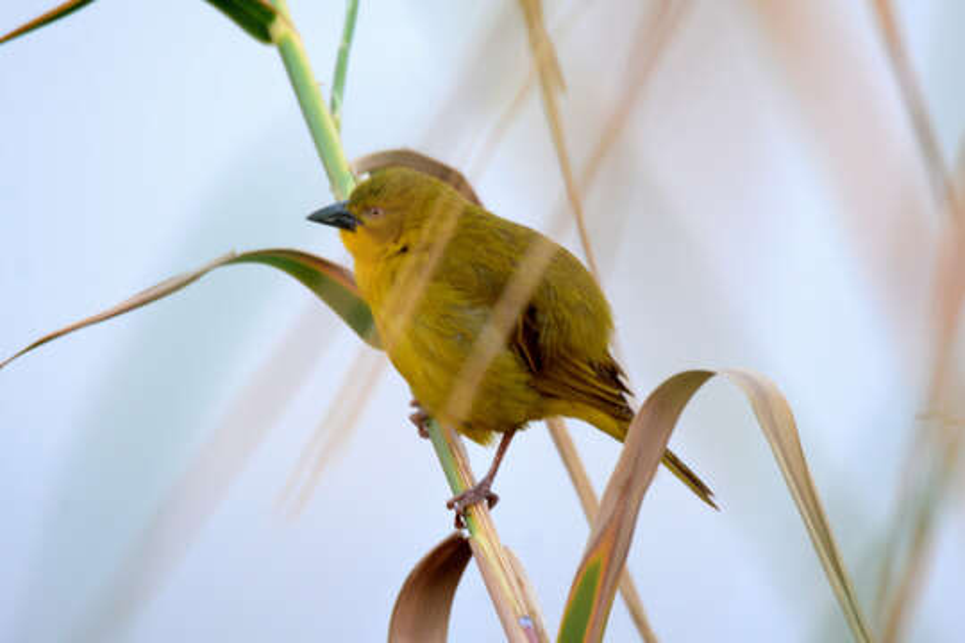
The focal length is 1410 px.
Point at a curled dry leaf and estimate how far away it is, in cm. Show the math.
Position in the image: (417, 165)
Endpoints: (356, 159), (474, 190)
Span in pixels = √((474 - 356)² + (190 - 159)²) = 122 px
True span ≈ 3.2 cm
Distance from the camera = focal length · true span / span in pixels = 1410 · 3.2 / 122 = 37.0 cm
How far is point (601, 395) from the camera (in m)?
0.366
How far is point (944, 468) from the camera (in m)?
0.180
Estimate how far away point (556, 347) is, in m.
0.366
